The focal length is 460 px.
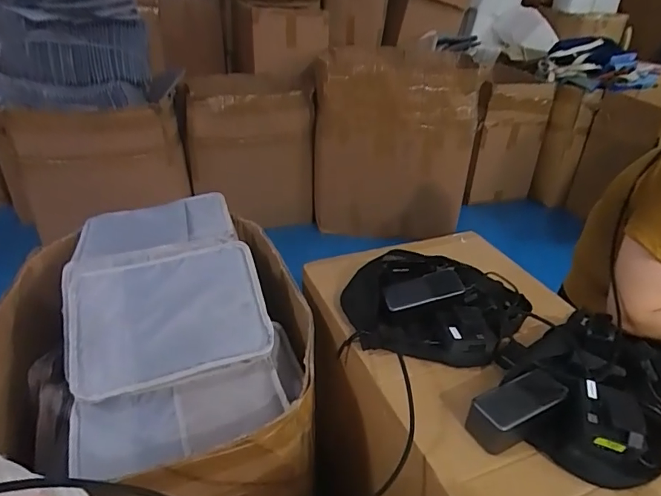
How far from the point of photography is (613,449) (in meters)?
0.530

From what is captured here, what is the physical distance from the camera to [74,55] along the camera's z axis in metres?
1.727

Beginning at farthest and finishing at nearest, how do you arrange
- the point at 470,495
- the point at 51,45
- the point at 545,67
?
the point at 545,67, the point at 51,45, the point at 470,495

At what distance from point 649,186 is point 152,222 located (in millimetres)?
975

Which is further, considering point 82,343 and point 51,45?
point 51,45

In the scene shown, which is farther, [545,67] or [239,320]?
[545,67]

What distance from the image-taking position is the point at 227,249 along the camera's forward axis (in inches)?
32.78

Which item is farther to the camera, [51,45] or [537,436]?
[51,45]

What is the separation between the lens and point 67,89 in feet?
5.883

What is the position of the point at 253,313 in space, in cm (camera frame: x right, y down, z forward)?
(-12.6, 10.7, 76.8)

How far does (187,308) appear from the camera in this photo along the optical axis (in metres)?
0.781

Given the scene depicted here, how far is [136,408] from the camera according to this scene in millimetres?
691

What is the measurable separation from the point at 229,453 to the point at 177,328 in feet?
0.854

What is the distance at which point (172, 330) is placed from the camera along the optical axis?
2.493ft

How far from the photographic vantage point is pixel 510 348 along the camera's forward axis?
70.9 centimetres

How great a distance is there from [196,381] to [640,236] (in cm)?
74.6

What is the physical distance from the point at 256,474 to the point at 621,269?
65.2cm

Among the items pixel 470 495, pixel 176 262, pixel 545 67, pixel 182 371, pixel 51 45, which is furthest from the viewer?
pixel 545 67

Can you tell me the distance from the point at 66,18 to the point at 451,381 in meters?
1.792

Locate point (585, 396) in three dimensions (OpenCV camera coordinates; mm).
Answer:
(318, 185, 567)

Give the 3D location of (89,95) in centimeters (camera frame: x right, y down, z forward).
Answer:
(-92.5, -58.4, 181.0)

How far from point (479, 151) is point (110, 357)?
2240 millimetres

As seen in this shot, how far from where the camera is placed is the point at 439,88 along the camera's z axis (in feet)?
6.127
